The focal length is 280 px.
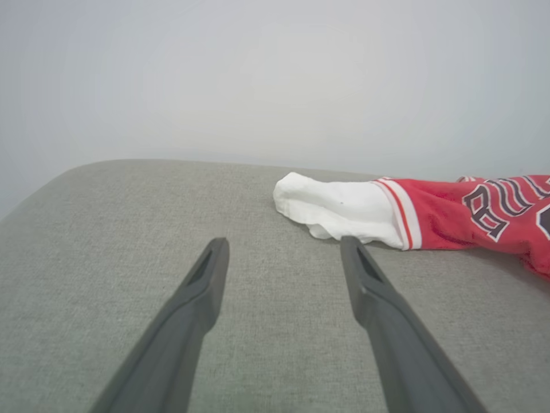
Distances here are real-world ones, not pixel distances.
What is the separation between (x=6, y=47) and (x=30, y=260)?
0.45 m

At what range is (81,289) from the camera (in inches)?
9.10

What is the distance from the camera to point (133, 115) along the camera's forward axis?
53.9 centimetres

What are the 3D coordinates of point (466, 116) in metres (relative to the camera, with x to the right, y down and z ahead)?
(0.383, -0.181, 0.537)

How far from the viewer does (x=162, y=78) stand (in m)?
0.50

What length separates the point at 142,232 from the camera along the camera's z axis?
11.24 inches

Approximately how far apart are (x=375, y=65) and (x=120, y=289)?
506 mm

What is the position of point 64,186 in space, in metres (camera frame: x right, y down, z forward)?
(-0.269, -0.026, 0.365)

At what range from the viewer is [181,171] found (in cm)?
38.6

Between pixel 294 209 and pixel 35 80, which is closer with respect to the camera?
pixel 294 209

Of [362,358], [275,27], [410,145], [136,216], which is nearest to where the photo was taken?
[362,358]

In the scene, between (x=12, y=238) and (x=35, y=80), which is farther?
(x=35, y=80)

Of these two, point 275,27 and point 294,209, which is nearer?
point 294,209

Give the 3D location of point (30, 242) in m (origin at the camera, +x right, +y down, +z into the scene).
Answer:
(-0.239, 0.035, 0.279)

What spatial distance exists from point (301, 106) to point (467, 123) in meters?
0.34

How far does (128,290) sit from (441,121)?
59.7cm

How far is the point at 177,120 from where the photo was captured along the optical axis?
0.55 m

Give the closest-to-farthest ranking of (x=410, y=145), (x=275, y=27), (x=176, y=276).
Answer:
1. (x=176, y=276)
2. (x=275, y=27)
3. (x=410, y=145)

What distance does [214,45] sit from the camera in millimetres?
470

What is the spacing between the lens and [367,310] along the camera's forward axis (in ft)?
0.26

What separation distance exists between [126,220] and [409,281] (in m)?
0.28

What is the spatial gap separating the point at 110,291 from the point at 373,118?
0.51m

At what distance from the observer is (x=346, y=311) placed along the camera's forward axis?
21.6 centimetres
